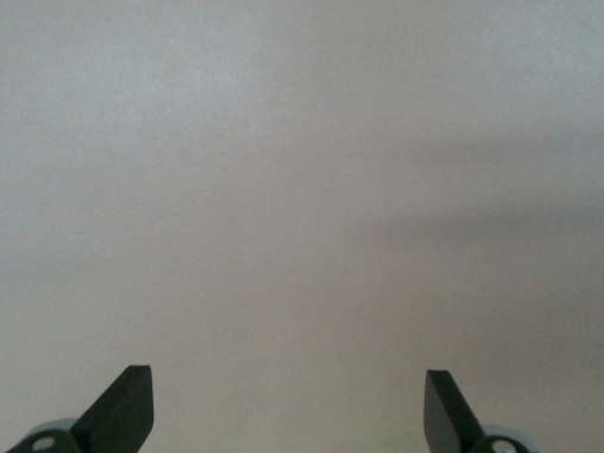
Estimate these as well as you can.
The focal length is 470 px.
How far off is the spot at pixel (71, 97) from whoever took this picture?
565 mm or so.
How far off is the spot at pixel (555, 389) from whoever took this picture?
627 mm or so.
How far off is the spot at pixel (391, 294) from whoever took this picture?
606 mm or so.
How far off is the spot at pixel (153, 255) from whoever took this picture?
610 mm or so.
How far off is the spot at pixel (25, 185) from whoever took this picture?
596 mm or so.
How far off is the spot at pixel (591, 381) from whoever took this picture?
621 mm or so.
